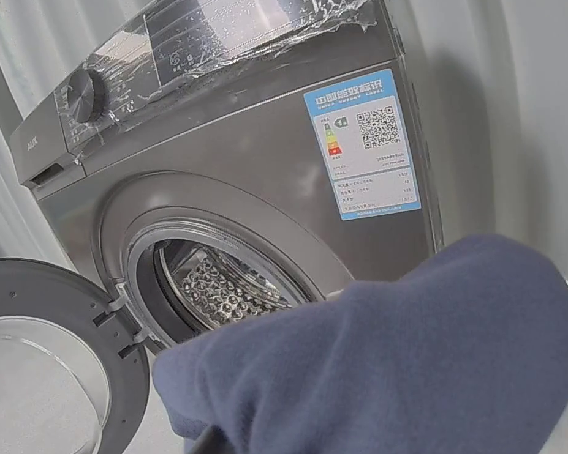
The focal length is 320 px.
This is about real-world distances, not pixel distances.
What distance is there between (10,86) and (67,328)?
50.79 inches

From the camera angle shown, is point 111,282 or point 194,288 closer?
point 111,282

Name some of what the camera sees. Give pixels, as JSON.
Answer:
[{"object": "cloth", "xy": [394, 377]}]

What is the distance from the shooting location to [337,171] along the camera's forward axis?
0.802 feet

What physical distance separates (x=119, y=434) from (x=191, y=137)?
55.8 cm

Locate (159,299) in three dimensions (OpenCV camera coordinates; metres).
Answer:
(-0.213, 0.125, 0.516)

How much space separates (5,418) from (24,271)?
25.2cm

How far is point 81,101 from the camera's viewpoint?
0.934ft

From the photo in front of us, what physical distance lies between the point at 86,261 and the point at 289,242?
38.5 centimetres

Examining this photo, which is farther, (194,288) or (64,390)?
(194,288)

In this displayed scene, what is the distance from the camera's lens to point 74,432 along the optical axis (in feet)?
1.40

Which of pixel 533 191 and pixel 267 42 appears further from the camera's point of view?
pixel 533 191

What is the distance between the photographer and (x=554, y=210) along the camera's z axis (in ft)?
2.25

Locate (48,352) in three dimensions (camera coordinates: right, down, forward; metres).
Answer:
(-0.364, 0.197, 0.402)

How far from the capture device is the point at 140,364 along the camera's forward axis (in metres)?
0.51

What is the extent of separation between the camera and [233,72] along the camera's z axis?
22.8cm

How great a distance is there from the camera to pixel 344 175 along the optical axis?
24.4 centimetres

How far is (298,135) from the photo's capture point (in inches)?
9.49
